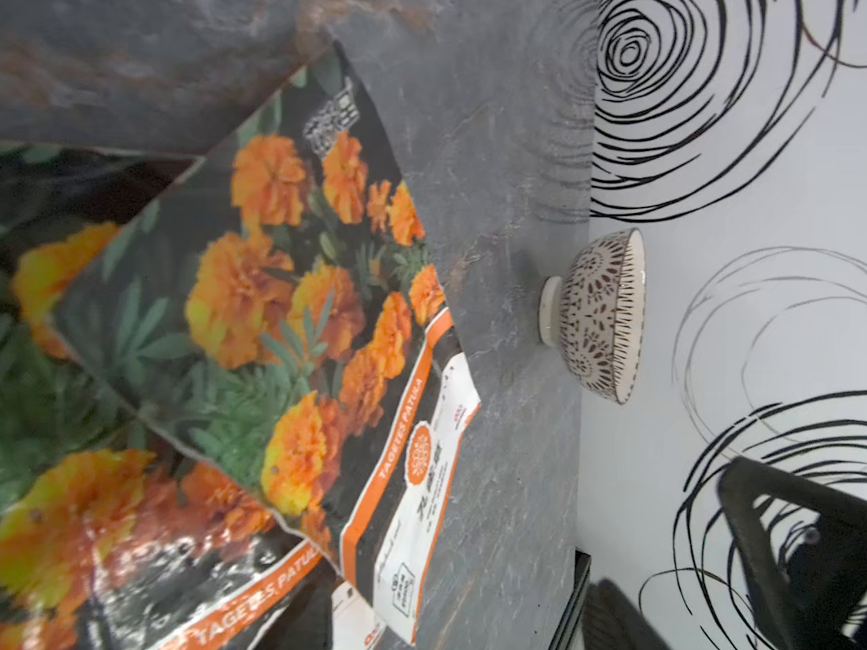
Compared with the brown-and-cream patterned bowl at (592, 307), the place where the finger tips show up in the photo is lower.
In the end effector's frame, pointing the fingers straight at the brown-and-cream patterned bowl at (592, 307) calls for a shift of 8.3 centimetres right and 3.1 centimetres down.
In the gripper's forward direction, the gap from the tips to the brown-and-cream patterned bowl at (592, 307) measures 19.5 centimetres.
